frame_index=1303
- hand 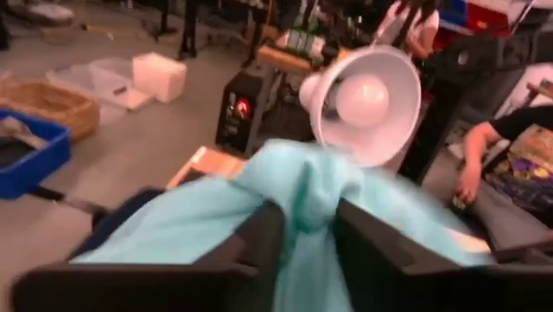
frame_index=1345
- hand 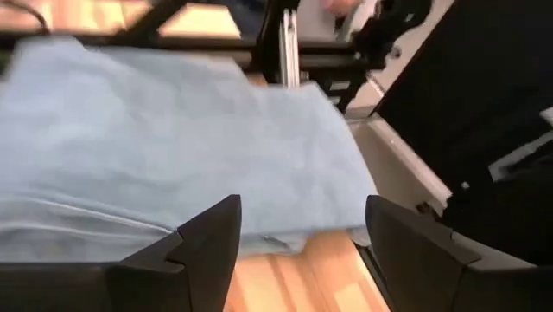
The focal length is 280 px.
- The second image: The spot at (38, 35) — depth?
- approx. 1.0 ft
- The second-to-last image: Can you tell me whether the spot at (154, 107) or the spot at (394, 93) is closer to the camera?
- the spot at (394, 93)
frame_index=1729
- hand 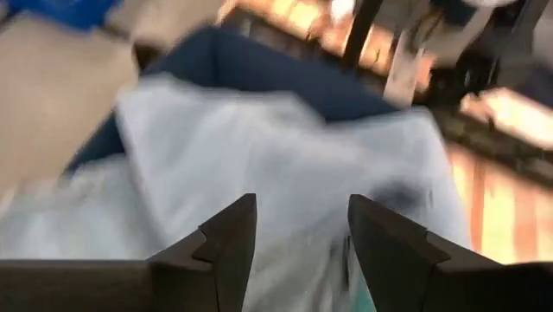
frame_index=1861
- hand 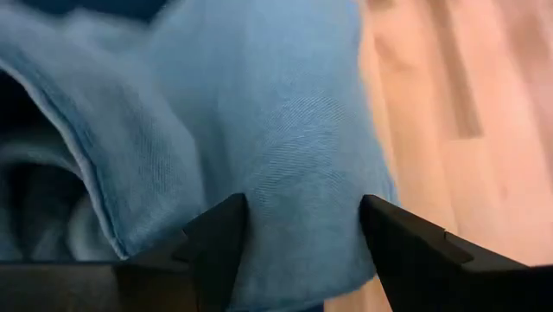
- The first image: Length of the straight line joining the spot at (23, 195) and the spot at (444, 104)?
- approx. 6.0 ft
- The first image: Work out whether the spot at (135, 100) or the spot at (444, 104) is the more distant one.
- the spot at (135, 100)
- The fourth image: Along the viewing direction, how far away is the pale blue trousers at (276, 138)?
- approx. 0.4 ft
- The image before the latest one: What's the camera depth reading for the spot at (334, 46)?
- approx. 1.7 ft
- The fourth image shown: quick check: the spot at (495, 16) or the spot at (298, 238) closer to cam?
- the spot at (298, 238)
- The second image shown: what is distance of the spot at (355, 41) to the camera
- approx. 1.7 ft
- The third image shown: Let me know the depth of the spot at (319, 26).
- approx. 1.7 ft
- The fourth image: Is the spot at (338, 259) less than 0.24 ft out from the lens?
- no
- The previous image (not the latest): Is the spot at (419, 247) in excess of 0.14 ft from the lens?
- yes
